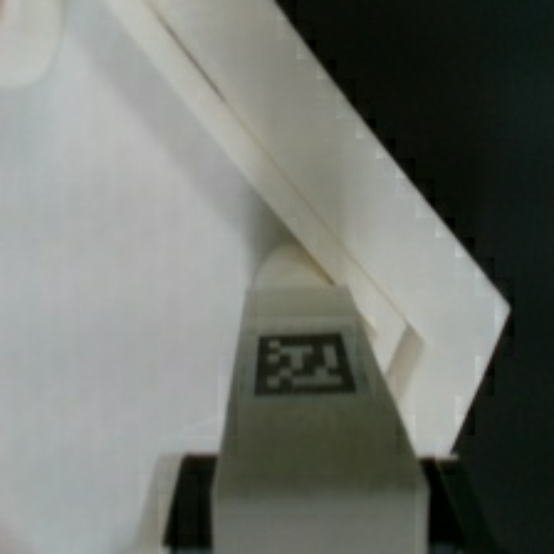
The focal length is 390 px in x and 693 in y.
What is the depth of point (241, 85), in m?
0.11
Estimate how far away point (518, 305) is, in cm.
15.1
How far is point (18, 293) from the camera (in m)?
0.14
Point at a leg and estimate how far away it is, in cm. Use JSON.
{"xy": [307, 372], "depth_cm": 8.0}
